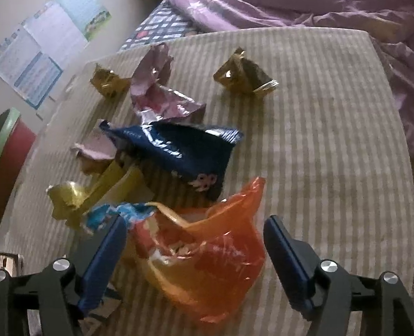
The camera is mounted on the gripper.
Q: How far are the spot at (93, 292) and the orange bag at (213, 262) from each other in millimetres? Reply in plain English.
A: About 86 millimeters apart.
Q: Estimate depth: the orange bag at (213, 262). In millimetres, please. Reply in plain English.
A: 141 millimeters, roughly.
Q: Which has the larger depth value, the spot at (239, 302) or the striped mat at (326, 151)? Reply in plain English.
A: The striped mat at (326, 151) is further away.
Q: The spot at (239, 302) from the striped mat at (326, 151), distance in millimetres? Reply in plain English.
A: About 139 millimeters apart.
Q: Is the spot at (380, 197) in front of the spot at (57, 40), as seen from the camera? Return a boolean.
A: true
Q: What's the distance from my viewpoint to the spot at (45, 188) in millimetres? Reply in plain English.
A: 271 millimeters, roughly.
